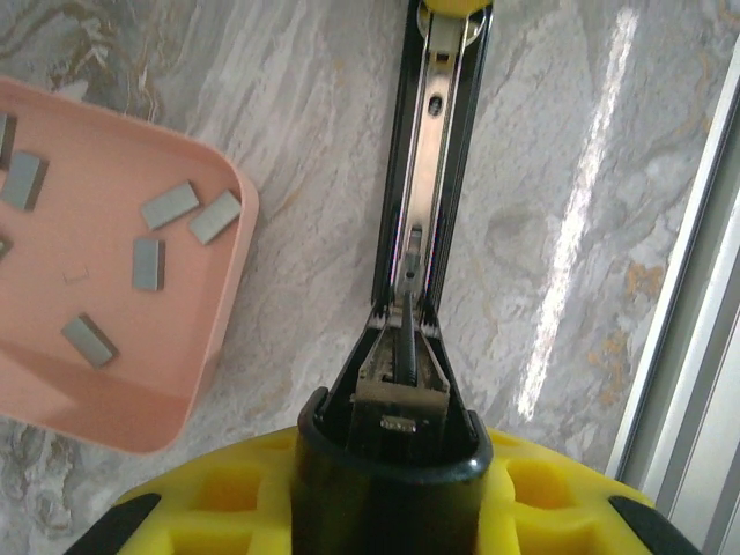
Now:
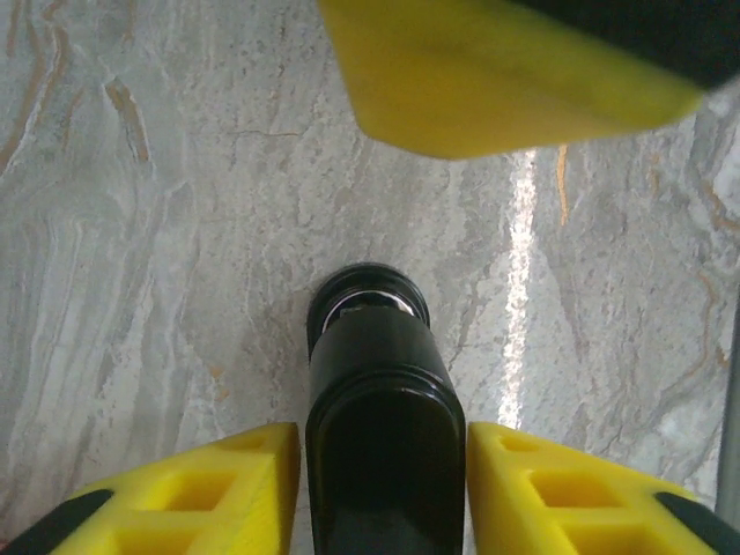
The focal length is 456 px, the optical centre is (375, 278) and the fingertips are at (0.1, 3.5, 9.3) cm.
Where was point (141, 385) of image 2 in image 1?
[288, 66]
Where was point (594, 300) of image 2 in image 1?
[613, 59]
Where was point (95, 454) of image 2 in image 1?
[250, 110]
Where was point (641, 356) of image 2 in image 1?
[641, 110]
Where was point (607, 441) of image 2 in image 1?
[604, 170]
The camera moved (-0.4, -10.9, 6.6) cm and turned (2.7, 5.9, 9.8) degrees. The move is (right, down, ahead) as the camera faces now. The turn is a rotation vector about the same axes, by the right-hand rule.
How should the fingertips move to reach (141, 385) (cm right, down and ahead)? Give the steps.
Match in image 1: (288, 66)
Lens distortion: small
Corrected for the turn = (288, 66) rotated by (-2.7, -5.9, -9.8) degrees = (207, 108)
Shift in y = 108 - 385 = -277 px
Pixels from centre = 108 - 278 = -170 px
Depth = (focal length · move down - pixels from centre · move ahead) / shift = (456 · (-10.9) - (-170) · 6.6) / (-277) = (-4970.4 - (-1122)) / (-277) = -3848.4 / (-277) = 13.9 cm
Right of the camera = (x - centre x) · depth / focal length = (141 - 375) · 13.9 / 456 = -7.1 cm
Down from the camera = (y - centre y) · depth / focal length = (385 - 278) · 13.9 / 456 = 3.3 cm
From the fingertips = (right, down, depth) - fingertips = (-7.1, 3.3, 13.9) - (0.1, 3.5, 9.3) = (-7.2, -0.2, 4.6) cm
Is that point where the fingertips would close? no
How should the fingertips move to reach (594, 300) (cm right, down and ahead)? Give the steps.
Match in image 1: (613, 59)
Lens distortion: small
Corrected for the turn = (613, 59) rotated by (-2.7, -5.9, -9.8) degrees = (516, 62)
Shift in y = 62 - 300 = -238 px
Pixels from centre = 62 - 278 = -216 px
Depth = (focal length · move down - pixels from centre · move ahead) / shift = (456 · (-10.9) - (-216) · 6.6) / (-238) = (-4970.4 - (-1425.6)) / (-238) = -3544.8 / (-238) = 14.9 cm
Right of the camera = (x - centre x) · depth / focal length = (594 - 375) · 14.9 / 456 = 7.2 cm
Down from the camera = (y - centre y) · depth / focal length = (300 - 278) · 14.9 / 456 = 0.7 cm
From the fingertips = (right, down, depth) - fingertips = (7.2, 0.7, 14.9) - (0.1, 3.5, 9.3) = (7.1, -2.8, 5.6) cm
Is that point where the fingertips would close? no
